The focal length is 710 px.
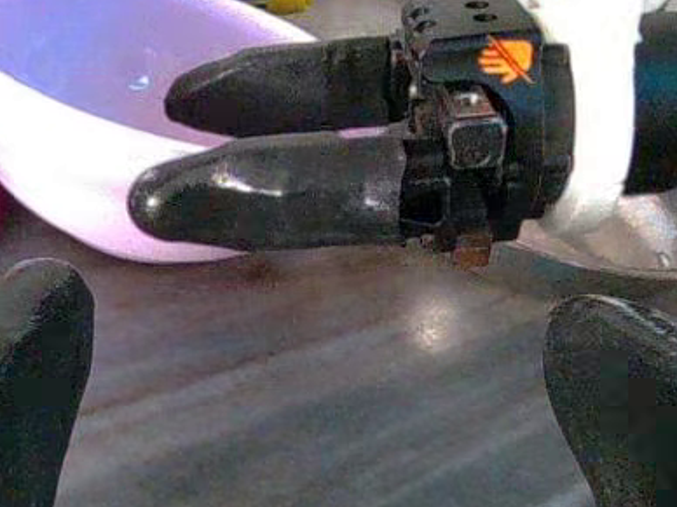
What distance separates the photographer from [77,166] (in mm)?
176

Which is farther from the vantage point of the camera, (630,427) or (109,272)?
(109,272)

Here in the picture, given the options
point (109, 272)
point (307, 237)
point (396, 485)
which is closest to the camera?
point (307, 237)

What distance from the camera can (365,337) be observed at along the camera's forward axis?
0.231 metres

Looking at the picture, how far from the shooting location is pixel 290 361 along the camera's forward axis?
0.699 ft

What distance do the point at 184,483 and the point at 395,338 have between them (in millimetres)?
91

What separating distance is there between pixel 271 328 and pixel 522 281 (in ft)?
0.325

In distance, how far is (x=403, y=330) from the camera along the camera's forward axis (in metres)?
0.239

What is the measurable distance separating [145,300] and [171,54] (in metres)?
0.112

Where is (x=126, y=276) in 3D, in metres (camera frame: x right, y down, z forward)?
(-0.069, 0.008, 0.226)

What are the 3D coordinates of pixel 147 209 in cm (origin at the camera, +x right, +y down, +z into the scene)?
(-4.4, -1.0, 16.1)

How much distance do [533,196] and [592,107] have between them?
0.076 ft

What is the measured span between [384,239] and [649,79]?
73mm

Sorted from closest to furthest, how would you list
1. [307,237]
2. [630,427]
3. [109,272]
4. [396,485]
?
[630,427]
[307,237]
[396,485]
[109,272]

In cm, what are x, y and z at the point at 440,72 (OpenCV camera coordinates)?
(2.3, -4.1, 16.5)

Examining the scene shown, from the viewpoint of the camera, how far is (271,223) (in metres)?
0.158

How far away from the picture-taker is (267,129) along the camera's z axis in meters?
0.227

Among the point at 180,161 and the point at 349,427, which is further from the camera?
the point at 349,427

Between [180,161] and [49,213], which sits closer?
[180,161]

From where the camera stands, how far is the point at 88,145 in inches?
6.76

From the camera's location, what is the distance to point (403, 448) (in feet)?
0.642

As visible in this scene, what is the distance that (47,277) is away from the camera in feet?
0.288
